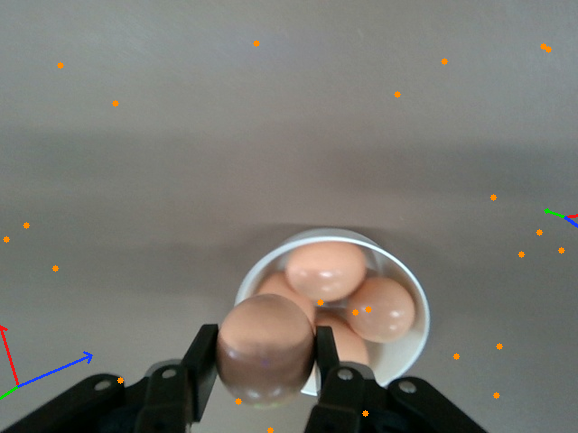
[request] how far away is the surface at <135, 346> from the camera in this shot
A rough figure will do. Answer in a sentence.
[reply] Its depth is about 30 cm.
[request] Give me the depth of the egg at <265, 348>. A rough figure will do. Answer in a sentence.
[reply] The depth is 14 cm.
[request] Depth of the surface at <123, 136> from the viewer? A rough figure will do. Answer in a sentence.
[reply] It's roughly 24 cm from the lens.
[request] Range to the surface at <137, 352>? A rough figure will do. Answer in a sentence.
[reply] Its depth is about 30 cm.
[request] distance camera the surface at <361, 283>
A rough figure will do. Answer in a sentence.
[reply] I'd say 23 cm.
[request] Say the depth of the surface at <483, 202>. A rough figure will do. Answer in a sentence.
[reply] It's roughly 23 cm from the lens.
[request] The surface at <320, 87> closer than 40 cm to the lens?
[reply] yes
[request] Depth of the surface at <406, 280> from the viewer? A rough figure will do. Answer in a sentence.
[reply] The camera is 22 cm from the surface at <406, 280>.
